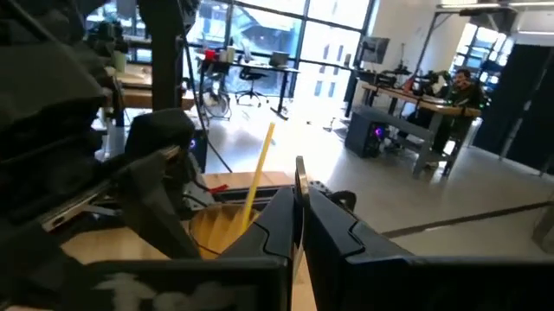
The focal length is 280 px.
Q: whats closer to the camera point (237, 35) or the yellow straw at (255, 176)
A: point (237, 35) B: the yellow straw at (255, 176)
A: B
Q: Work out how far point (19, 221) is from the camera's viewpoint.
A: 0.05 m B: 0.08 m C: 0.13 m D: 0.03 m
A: C
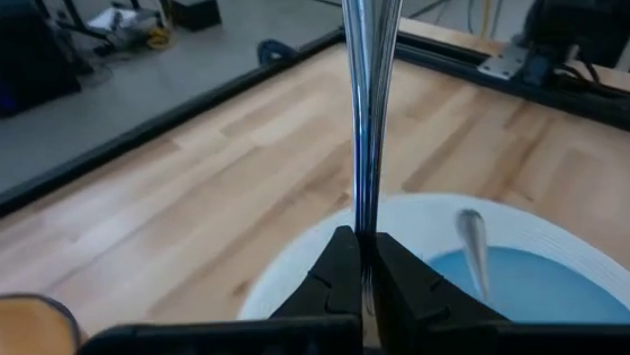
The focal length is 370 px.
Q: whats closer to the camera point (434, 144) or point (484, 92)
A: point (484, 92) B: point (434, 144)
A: B
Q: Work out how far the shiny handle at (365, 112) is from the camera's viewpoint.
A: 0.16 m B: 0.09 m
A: B
